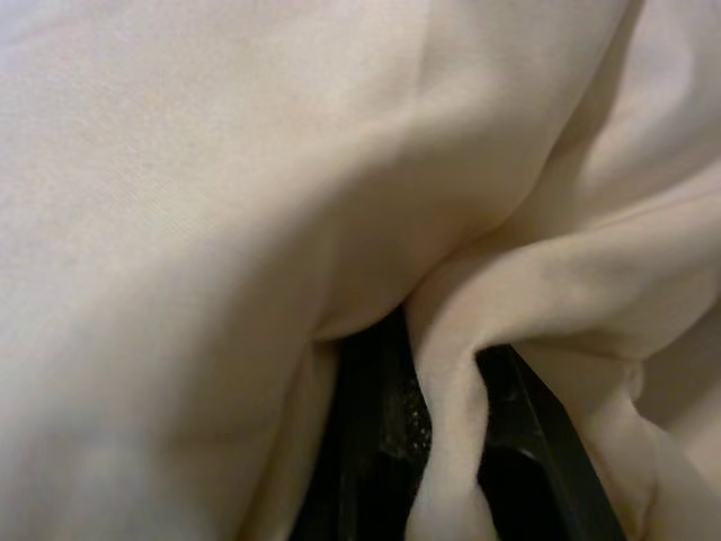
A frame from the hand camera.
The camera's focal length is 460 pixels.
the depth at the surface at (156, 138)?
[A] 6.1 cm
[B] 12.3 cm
[A]
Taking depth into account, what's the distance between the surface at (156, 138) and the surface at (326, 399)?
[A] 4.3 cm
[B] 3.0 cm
[A]
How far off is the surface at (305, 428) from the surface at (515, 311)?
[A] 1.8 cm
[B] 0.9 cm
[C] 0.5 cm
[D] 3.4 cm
[D]
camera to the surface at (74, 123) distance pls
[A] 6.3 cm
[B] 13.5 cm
[A]
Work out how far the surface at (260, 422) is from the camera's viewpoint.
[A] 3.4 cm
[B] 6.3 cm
[B]
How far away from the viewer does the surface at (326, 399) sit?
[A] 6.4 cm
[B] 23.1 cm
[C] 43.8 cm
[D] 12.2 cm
[A]
